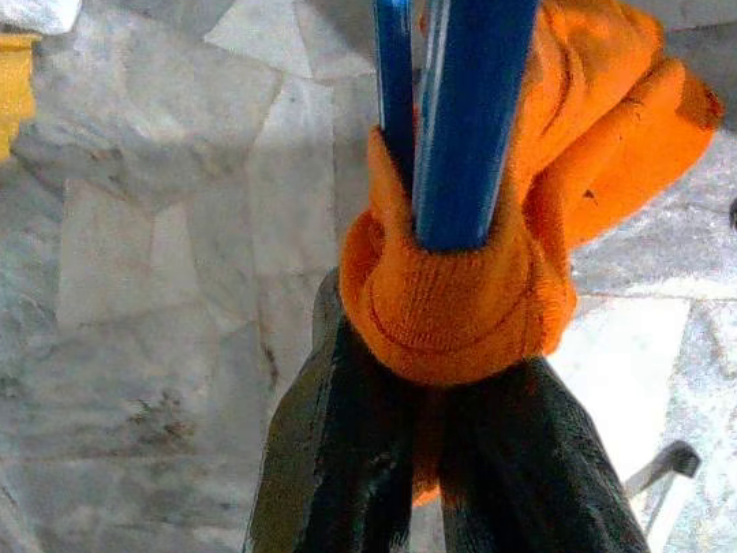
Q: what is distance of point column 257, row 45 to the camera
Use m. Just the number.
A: 0.762
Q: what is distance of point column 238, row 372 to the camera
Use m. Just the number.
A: 0.958
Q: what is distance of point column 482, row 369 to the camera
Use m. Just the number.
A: 0.063
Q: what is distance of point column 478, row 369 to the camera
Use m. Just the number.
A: 0.063
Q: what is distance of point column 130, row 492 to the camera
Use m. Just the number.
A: 1.182
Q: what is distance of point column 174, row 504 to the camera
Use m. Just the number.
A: 1.137
